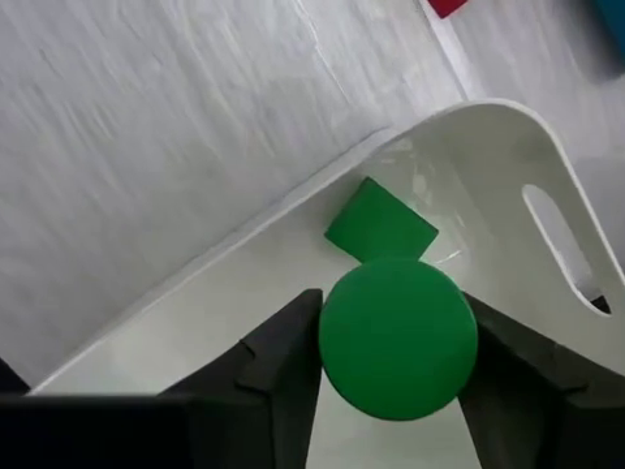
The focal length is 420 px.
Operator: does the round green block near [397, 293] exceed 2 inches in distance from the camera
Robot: Yes.
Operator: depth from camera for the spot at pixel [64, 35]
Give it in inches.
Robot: 6.7 inches.
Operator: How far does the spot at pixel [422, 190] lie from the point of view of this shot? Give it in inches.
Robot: 7.5 inches.
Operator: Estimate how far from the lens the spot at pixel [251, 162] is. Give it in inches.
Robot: 7.3 inches.
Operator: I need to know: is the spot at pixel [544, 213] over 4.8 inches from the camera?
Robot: Yes.
